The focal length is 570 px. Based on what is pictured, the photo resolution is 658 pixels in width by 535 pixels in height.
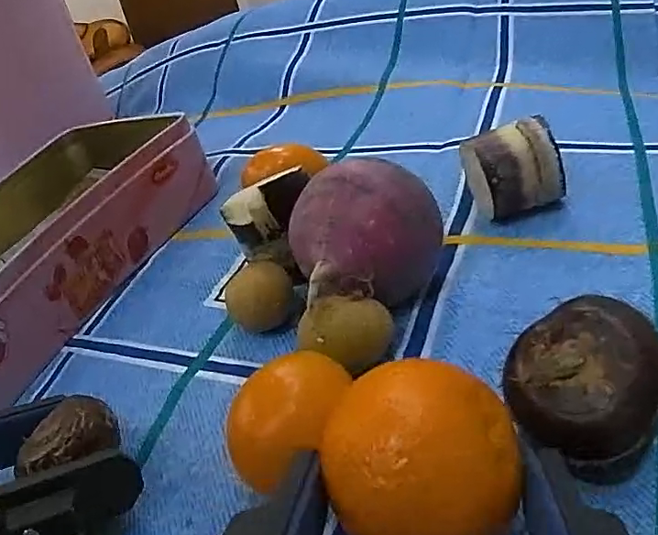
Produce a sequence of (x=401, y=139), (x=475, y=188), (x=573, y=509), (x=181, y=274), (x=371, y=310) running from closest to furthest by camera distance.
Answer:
(x=573, y=509) < (x=371, y=310) < (x=475, y=188) < (x=181, y=274) < (x=401, y=139)

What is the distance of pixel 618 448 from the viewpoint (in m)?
0.111

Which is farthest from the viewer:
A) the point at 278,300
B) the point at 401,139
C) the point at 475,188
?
the point at 401,139

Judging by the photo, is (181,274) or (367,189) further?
(181,274)

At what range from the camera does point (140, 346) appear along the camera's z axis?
0.219 meters

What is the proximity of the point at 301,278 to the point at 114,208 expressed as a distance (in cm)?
10.5

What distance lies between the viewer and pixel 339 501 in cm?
10.5

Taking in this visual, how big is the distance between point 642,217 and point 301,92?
0.265 meters

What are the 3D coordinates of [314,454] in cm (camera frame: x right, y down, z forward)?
(-0.4, 3.9, 11.4)

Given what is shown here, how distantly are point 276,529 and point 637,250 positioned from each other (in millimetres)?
159

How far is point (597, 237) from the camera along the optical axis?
19.2cm

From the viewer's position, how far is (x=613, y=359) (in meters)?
0.118

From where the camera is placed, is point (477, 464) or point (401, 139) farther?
point (401, 139)

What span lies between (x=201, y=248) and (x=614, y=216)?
18.5 centimetres

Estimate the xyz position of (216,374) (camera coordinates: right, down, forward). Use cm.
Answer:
(-4.0, 3.6, 19.2)

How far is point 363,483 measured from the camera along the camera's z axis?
10.0cm

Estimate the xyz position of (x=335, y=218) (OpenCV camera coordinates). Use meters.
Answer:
(0.002, -0.015, 0.173)

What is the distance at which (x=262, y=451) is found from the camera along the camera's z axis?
0.427 feet

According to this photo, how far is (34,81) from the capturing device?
416 millimetres

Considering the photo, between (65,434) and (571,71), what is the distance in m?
0.334

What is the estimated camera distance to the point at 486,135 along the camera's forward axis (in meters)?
0.211

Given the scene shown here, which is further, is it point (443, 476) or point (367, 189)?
point (367, 189)

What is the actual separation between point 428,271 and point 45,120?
1.316 ft
